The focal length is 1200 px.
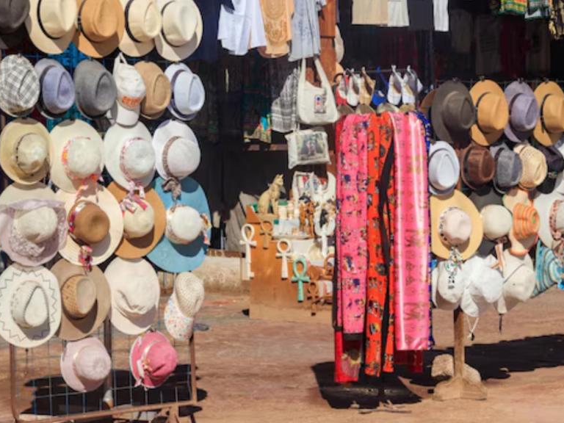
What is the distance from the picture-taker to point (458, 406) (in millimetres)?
8296

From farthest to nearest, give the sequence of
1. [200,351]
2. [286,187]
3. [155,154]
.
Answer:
1. [286,187]
2. [200,351]
3. [155,154]

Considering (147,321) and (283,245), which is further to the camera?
(283,245)

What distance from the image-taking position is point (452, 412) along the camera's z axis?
320 inches

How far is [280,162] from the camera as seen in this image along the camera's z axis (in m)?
15.8

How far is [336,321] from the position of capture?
8.24m

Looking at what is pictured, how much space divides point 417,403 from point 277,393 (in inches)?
42.3

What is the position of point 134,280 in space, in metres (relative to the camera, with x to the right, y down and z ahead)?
(-0.94, 0.44, 7.62)

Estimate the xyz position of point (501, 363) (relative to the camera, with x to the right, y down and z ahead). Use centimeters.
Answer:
(183, 127, 1001)

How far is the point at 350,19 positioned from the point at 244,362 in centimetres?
664

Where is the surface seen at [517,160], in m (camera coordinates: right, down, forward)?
(1.76, -0.38, 8.96)

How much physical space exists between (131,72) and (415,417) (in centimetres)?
294

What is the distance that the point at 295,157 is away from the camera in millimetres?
14077

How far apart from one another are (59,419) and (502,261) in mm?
3496

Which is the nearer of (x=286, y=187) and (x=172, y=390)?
(x=172, y=390)

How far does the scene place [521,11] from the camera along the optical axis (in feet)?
48.6

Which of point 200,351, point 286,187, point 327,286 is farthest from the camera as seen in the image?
point 286,187

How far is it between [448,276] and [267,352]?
2.95 metres

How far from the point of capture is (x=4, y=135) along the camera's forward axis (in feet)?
23.5

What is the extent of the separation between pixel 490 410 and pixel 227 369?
2640 millimetres

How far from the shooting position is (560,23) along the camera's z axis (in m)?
15.0

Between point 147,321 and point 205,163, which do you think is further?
point 205,163

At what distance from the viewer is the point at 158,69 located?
781 centimetres
